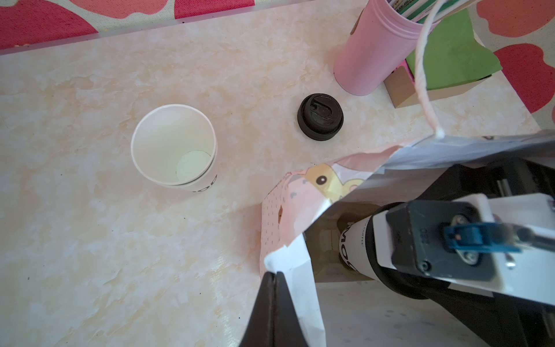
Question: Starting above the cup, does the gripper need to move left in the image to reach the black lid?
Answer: No.

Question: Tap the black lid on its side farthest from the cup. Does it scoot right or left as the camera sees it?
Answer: Left.

